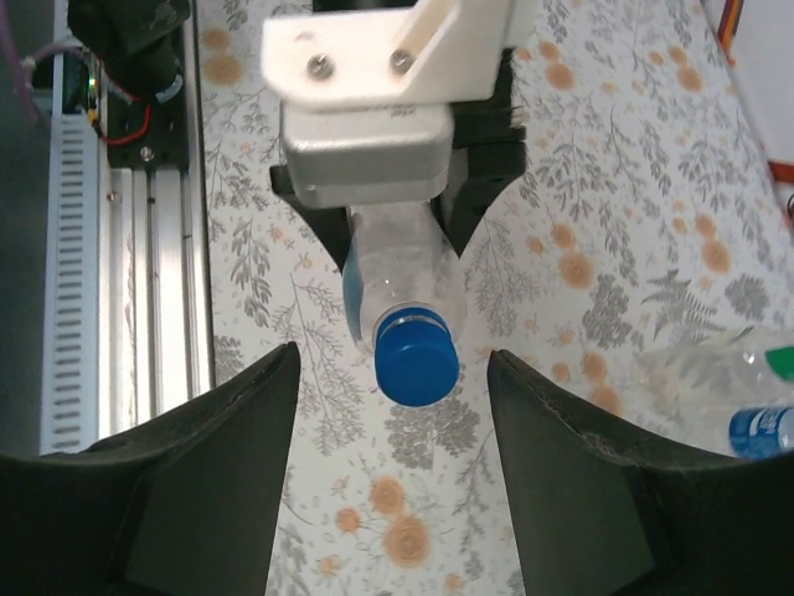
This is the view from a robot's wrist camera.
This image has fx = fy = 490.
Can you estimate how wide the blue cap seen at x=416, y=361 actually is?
2.9 centimetres

